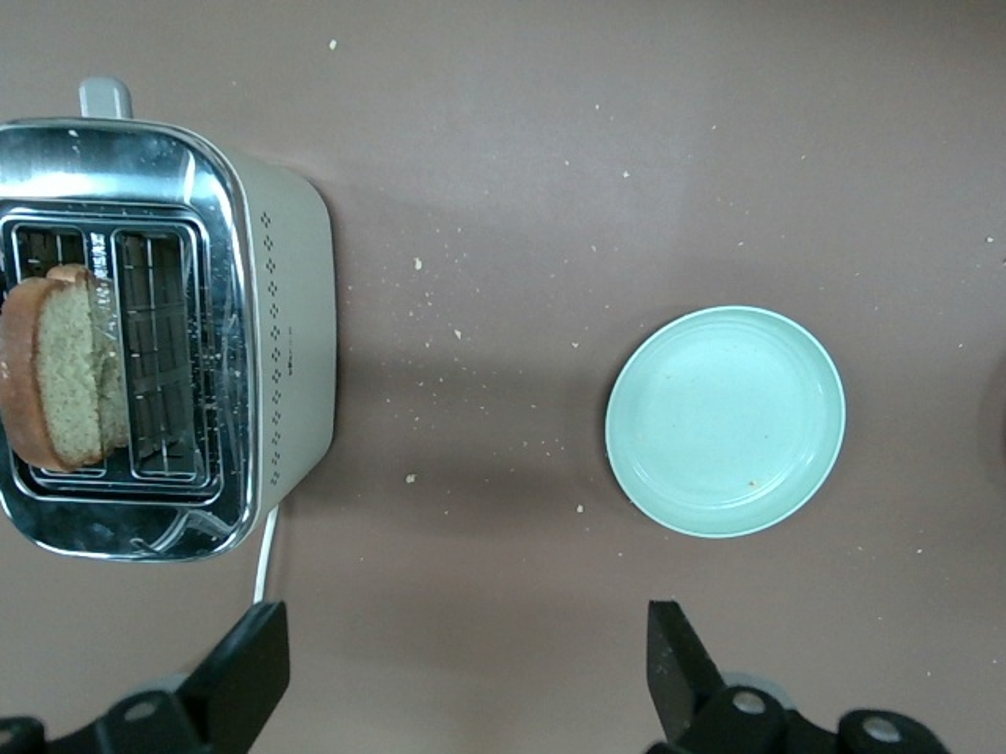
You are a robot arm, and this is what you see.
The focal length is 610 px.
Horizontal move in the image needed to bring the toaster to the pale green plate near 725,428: right.
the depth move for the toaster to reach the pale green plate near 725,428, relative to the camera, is farther
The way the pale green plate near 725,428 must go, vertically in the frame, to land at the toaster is up.
